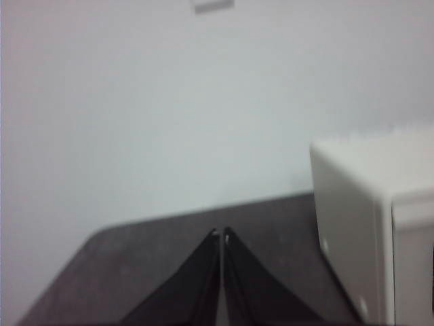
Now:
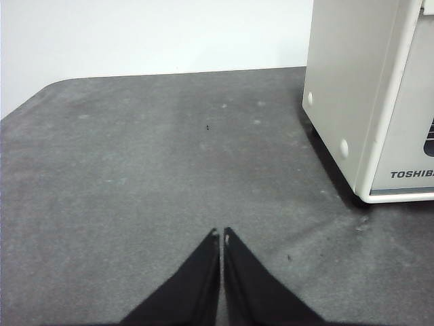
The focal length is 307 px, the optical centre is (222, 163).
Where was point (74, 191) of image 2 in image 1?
out of view
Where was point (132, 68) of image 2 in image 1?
[164, 211]
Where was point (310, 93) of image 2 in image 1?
[325, 241]
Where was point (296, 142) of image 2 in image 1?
[321, 284]
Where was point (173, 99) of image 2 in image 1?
hidden
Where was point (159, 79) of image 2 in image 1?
[187, 219]
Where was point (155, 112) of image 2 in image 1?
hidden
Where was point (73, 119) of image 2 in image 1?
[117, 275]
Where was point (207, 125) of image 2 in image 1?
hidden
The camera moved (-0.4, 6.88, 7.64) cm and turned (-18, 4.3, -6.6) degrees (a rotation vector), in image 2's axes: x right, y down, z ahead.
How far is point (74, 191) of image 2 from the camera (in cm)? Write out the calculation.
Same point in image 1: out of view, so can't triangulate
Estimated depth ≈ 34.7 cm
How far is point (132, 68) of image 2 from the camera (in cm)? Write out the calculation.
Same point in image 1: (164, 211)
Lens distortion: small
Without the rotation = (164, 211) rotated by (18, -4.3, 6.6) degrees = (140, 105)
Disparity in y = 105 - 68 = 37 px
Pixels from centre = 105 - 163 = -58 px
Depth = (focal length × move down - pixels from centre × move ahead) / disparity = (307 × 6.88 - (-58) × 7.64) / 37 = (2112.16 - (-443.12)) / 37 = 2555.28 / 37 = 69.1 cm
